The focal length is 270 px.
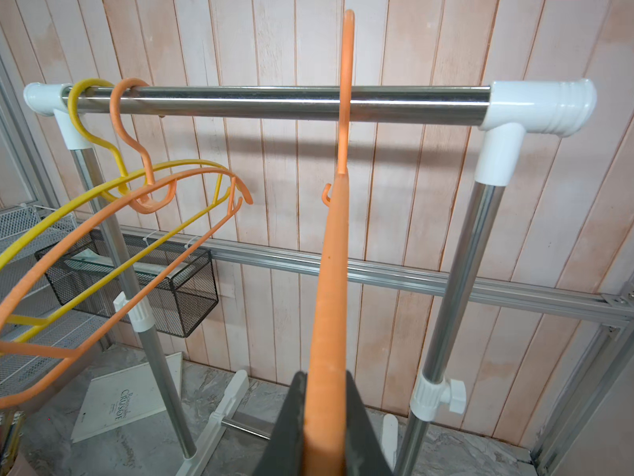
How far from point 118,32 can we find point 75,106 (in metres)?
0.348

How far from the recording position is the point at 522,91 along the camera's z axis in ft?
0.518

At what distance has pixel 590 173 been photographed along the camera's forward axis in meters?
0.358

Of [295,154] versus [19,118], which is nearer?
[295,154]

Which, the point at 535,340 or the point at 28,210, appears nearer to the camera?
the point at 535,340

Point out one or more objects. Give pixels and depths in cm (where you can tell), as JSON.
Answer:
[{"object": "polished steel rail", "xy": [247, 98], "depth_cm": 21.7}, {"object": "slim orange hanger", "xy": [332, 268]}]

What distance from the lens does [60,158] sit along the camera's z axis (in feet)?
2.074

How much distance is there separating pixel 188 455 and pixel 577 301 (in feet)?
2.412

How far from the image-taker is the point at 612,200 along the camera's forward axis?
1.178 feet

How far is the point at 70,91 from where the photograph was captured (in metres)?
0.257

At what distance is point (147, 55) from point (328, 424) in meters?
0.635

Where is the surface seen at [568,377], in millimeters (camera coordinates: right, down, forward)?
(464, 240, 477)

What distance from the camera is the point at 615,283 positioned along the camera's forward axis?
0.395m

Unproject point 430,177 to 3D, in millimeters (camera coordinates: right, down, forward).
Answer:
(189, -94, 435)

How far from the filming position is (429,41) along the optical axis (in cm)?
36.9

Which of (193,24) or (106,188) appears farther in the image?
(193,24)

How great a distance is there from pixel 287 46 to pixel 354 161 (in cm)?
20.5

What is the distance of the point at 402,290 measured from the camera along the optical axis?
1.747 ft
